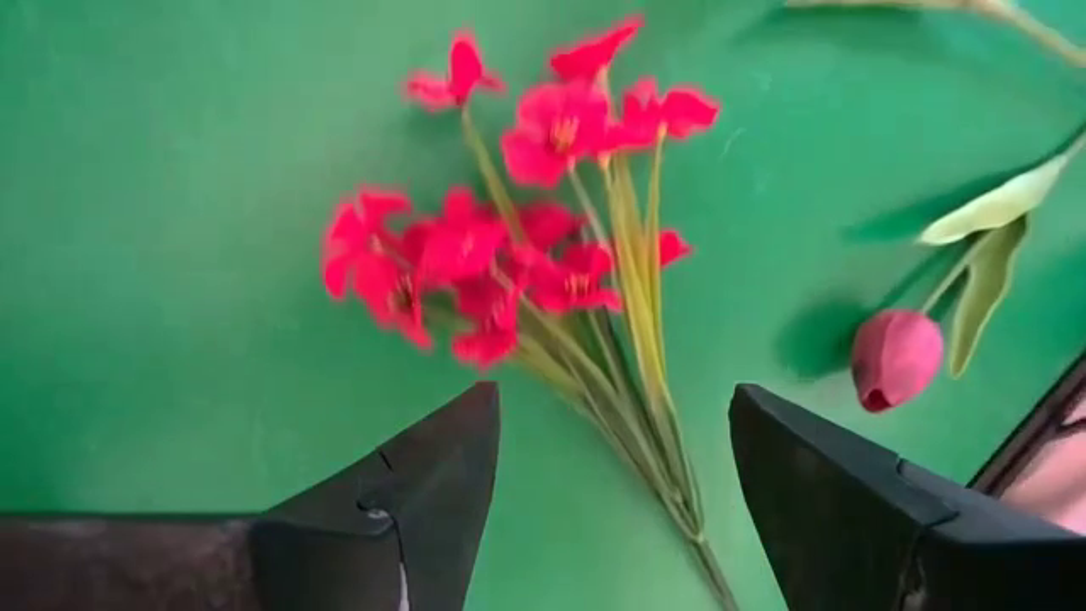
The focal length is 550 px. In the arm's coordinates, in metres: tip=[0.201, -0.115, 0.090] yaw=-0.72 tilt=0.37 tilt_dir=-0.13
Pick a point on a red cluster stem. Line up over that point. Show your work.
Red cluster stem: pixel (508, 255)
Going straight down, the gripper lands at: (506, 334)
Error right in the image ≈ 0.001 m
Error up in the image ≈ 0.026 m
Image right, in the arm's axes = (cos(yaw), sin(yaw)) = (cos(-0.72), sin(-0.72)) = (0.752, -0.659)
Image up, in the arm's axes = (-sin(yaw), cos(yaw)) = (0.659, 0.752)
Move = error right × image right + error up × image up = 0.001 × (0.752, -0.659) + 0.026 × (0.659, 0.752) = (0.018, 0.019) m
Target = tip + move = (0.201, -0.115) + (0.018, 0.019) = (0.219, -0.096) m
Distance to move = √(0.018² + 0.019²) = 0.026 m
Lined up already (within 0.02 m)? 0.026 ≥ 0.02, so no
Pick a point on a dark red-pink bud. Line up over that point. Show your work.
Dark red-pink bud: pixel (896, 355)
Going straight down, the gripper lands at: (506, 334)
Error right in the image ≈ 0.162 m
Error up in the image ≈ -0.018 m
Image right, in the arm's axes = (cos(yaw), sin(yaw)) = (cos(-0.72), sin(-0.72)) = (0.752, -0.659)
Image up, in the arm's axes = (-sin(yaw), cos(yaw)) = (0.659, 0.752)
Move = error right × image right + error up × image up = 0.162 × (0.752, -0.659) + (-0.018) × (0.659, 0.752) = (0.110, -0.120) m
Target = tip + move = (0.201, -0.115) + (0.110, -0.120) = (0.311, -0.235) m
Distance to move = √(0.110² + (-0.120)²) = 0.163 m
Lined up already (within 0.02 m)? 0.163 ≥ 0.02, so no
